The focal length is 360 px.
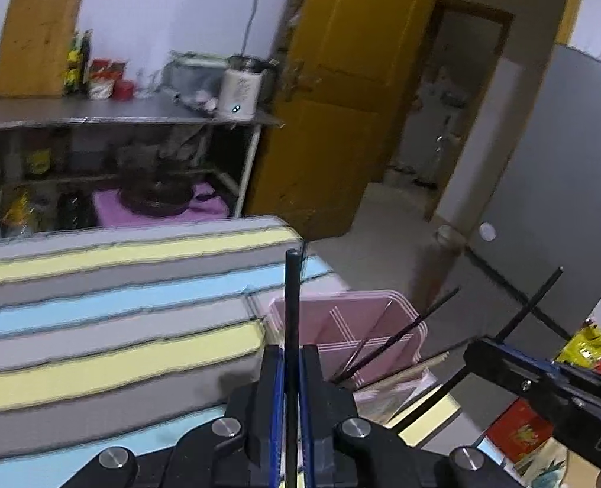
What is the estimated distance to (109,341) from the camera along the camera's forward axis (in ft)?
1.214

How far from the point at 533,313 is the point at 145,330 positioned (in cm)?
108.3

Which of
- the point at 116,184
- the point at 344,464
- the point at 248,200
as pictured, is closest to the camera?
the point at 344,464

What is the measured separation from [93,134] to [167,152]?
0.346 m

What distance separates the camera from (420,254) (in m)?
2.472

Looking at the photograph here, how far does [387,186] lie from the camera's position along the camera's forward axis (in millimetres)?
3569

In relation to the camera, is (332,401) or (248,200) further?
(248,200)

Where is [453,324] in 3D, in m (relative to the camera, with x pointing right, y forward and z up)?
(0.553, 1.209, -0.285)

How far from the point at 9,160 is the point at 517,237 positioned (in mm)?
1804

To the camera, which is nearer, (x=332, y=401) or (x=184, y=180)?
(x=332, y=401)

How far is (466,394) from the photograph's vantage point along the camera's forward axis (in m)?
1.202

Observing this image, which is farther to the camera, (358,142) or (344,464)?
(358,142)

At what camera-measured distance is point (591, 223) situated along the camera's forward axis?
31.32 inches

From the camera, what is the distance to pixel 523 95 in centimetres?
225.6

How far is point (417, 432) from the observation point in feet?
1.254

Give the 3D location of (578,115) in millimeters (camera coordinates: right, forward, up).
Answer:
(807, 777, 384)

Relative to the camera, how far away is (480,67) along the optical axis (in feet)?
9.656

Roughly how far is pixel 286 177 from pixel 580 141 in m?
1.287

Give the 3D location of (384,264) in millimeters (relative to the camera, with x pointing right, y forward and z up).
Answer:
(517, 2206, -122)

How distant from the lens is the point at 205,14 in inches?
53.10

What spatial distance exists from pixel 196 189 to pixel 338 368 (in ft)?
4.490

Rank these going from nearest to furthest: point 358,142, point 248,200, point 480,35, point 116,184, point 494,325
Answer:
point 494,325 → point 116,184 → point 248,200 → point 358,142 → point 480,35

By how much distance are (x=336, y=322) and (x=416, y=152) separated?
377.8cm
